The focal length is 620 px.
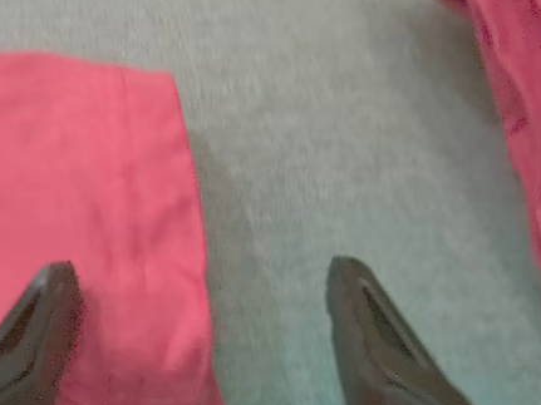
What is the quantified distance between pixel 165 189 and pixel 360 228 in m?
0.048

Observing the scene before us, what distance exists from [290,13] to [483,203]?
0.301 ft

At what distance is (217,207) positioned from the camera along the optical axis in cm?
14.9

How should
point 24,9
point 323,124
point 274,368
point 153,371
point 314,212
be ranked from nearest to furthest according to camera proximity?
point 153,371 → point 274,368 → point 314,212 → point 323,124 → point 24,9

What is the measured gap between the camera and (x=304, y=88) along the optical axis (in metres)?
0.181

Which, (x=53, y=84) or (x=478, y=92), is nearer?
(x=53, y=84)

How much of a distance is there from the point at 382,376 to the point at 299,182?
8.0 cm

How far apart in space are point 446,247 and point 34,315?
0.095 meters

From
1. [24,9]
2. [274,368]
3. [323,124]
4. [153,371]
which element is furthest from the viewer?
[24,9]

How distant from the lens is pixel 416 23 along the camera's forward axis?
0.672 ft

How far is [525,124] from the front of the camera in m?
0.140

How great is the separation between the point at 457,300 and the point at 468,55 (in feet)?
0.290

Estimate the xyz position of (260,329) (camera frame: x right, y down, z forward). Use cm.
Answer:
(-0.2, 2.7, 12.9)

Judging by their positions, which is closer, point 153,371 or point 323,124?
point 153,371

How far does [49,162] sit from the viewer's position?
12.6 cm

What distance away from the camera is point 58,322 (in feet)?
0.302

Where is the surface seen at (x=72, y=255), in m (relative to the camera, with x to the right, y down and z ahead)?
(-0.038, 0.010, 0.114)

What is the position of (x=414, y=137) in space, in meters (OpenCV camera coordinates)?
(0.038, -0.017, 0.170)

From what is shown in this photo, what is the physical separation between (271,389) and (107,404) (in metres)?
0.033

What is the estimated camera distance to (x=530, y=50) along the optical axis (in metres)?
0.132

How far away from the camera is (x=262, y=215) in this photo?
0.489 feet

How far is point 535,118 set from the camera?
12.8 cm

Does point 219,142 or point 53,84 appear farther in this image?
point 219,142
